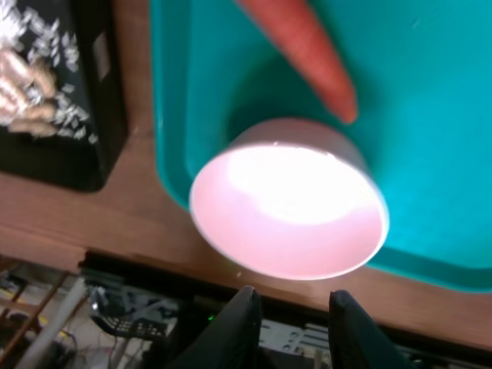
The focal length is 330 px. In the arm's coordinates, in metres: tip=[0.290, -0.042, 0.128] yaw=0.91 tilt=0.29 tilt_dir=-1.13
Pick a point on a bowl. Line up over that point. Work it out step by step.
Bowl: pixel (288, 208)
Going straight down, the gripper lands at: (323, 108)
Gap right in the image ≈ -0.020 m
Gap up in the image ≈ -0.088 m
Image right, in the arm's axes = (cos(yaw), sin(yaw)) = (cos(0.91), sin(0.91)) = (0.614, 0.790)
Image up, in the arm's axes = (-sin(yaw), cos(yaw)) = (-0.790, 0.614)
Move = gap right × image right + gap up × image up = -0.020 × (0.614, 0.790) + (-0.088) × (-0.790, 0.614) = (0.057, -0.070) m
Target = tip + move = (0.290, -0.042) + (0.057, -0.070) = (0.347, -0.112) m
Distance to move = √(0.057² + (-0.070)²) = 0.090 m
Lined up before moving (within 0.02 m)? 0.090 ≥ 0.02, so no
